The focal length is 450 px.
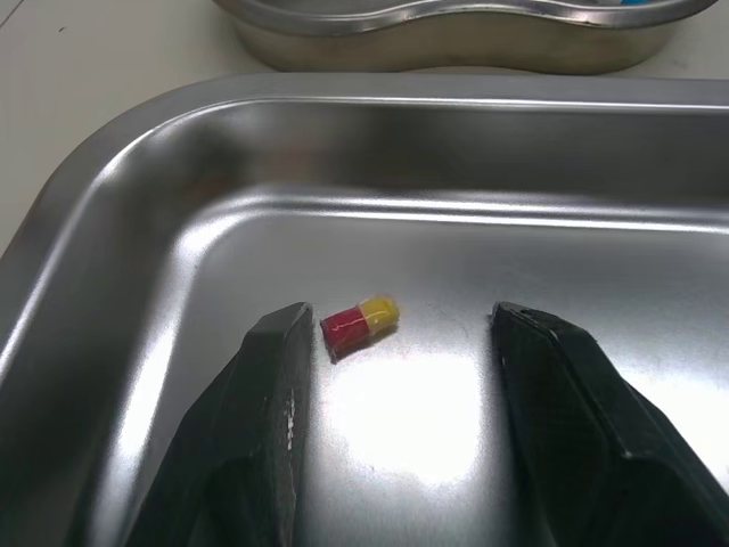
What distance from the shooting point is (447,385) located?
100 mm

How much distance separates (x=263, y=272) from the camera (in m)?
0.116

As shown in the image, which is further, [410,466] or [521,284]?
[521,284]

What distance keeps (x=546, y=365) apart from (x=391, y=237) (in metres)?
0.053

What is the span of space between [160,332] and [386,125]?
7.5 cm

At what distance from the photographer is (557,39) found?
13.9cm

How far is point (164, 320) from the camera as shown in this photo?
0.356 feet

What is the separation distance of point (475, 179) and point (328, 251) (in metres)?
0.044

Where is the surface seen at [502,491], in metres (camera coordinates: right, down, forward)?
(0.027, 0.043, 0.088)

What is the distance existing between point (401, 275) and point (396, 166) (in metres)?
0.030

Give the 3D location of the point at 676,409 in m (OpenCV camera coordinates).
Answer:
(0.065, 0.029, 0.094)

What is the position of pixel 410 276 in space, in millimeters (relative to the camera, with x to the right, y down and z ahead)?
(11, 1, 114)

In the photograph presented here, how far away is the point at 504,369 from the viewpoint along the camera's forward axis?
0.328 feet

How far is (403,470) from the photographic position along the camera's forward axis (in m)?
0.091

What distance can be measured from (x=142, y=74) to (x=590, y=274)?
0.167m

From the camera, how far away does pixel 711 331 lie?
0.340ft

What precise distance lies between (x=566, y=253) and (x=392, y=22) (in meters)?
0.086

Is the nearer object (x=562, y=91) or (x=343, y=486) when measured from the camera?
(x=343, y=486)

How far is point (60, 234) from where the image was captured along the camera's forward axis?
9.7 centimetres

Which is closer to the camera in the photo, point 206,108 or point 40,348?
point 40,348

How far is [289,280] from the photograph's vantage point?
115 millimetres
